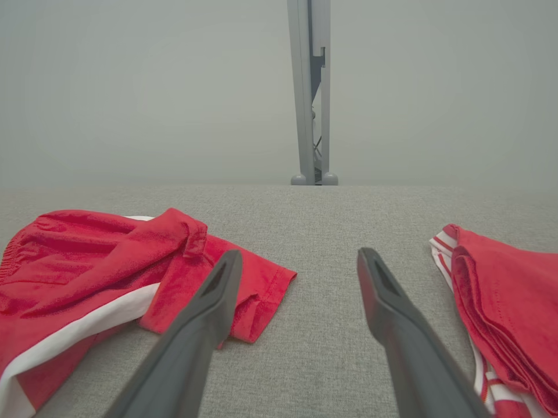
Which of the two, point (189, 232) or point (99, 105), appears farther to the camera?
point (99, 105)

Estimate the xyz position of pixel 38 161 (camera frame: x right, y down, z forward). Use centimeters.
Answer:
(-62.7, -12.4, 77.6)

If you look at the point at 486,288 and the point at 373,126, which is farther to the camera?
the point at 373,126

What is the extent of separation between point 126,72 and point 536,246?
0.753 metres

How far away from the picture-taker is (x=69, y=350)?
7.43 inches

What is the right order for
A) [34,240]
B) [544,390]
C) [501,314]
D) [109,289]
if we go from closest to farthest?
[544,390] < [501,314] < [109,289] < [34,240]

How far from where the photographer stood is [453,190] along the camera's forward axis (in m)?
0.374

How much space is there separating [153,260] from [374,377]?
0.183 metres

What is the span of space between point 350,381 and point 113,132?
74.6cm

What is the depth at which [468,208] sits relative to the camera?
0.326 m

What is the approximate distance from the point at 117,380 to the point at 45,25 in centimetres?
72.9

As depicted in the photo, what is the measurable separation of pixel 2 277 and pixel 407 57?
0.654 meters

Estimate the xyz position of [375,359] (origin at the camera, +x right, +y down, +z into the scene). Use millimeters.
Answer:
(64, 101, 180)

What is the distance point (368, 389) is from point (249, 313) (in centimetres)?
9.5

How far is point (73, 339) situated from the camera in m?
0.176

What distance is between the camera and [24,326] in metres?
0.183

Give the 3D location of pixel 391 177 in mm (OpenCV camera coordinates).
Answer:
(264, -73, 665)

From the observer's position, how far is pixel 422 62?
0.532 meters

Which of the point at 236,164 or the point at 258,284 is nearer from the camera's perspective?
the point at 258,284

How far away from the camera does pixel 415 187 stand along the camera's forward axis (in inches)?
15.34

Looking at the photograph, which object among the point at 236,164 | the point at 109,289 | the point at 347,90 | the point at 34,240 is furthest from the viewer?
the point at 236,164

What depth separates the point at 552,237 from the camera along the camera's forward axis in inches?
10.66

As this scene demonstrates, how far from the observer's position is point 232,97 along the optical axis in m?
0.625
